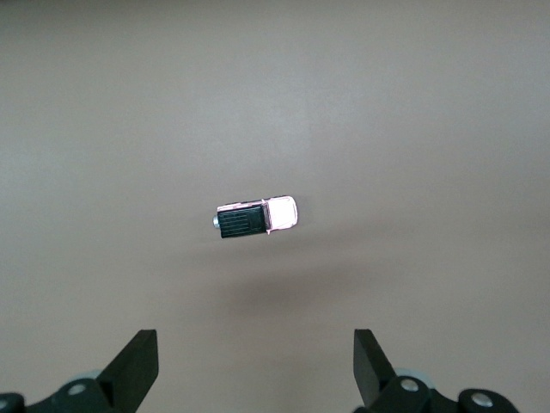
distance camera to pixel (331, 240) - 55 cm.
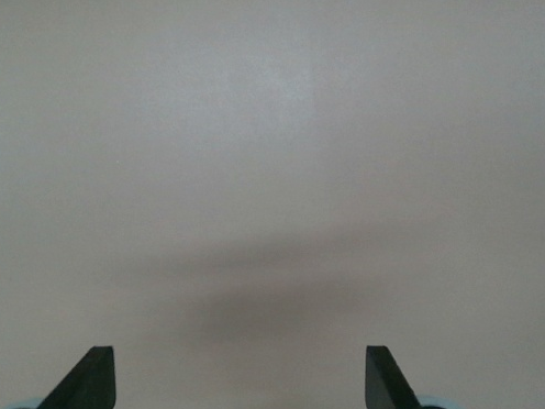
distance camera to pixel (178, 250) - 58 cm.
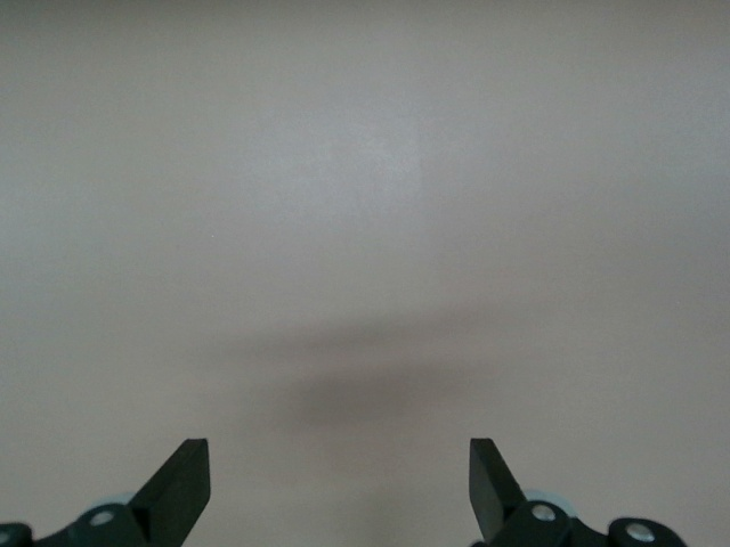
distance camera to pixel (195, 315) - 57 cm.
